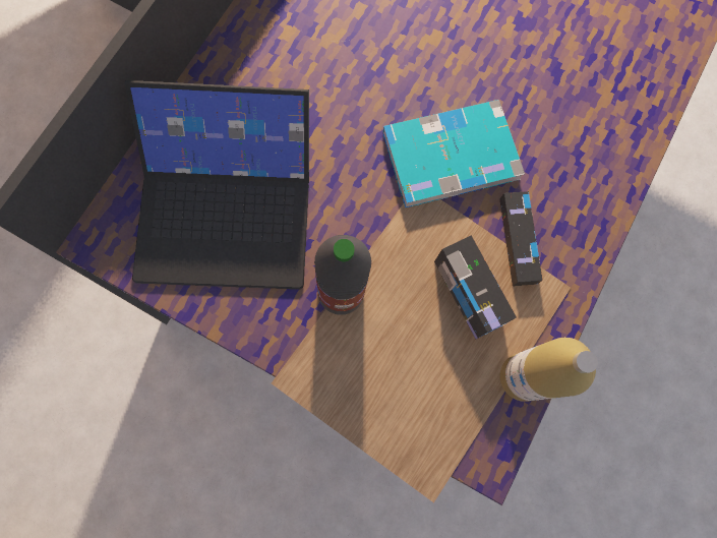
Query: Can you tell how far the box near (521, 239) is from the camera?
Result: 1.23 meters
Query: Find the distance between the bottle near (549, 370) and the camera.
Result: 0.96 meters
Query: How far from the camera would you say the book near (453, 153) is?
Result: 1.27 meters
